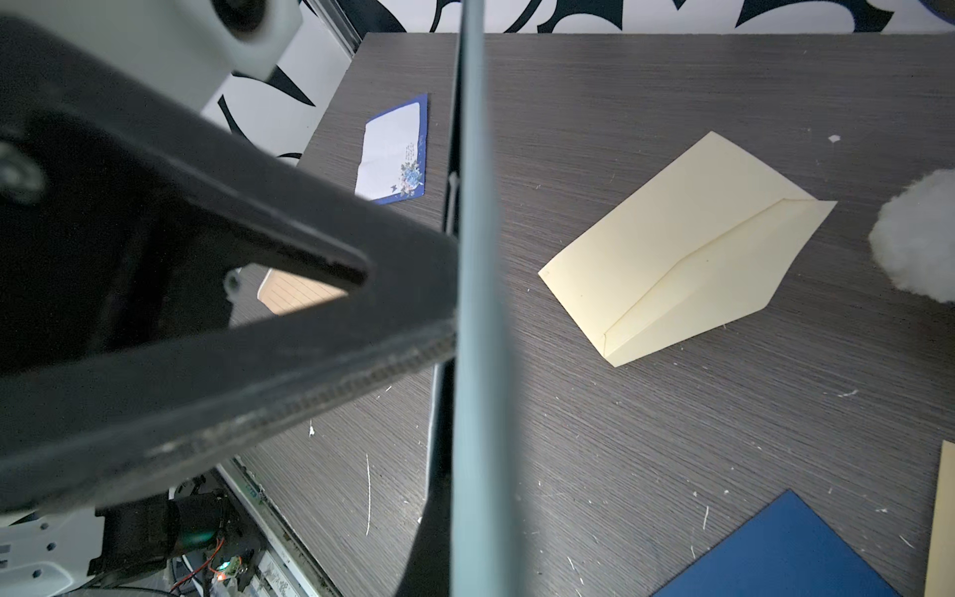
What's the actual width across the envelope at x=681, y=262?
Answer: 15 cm, roughly.
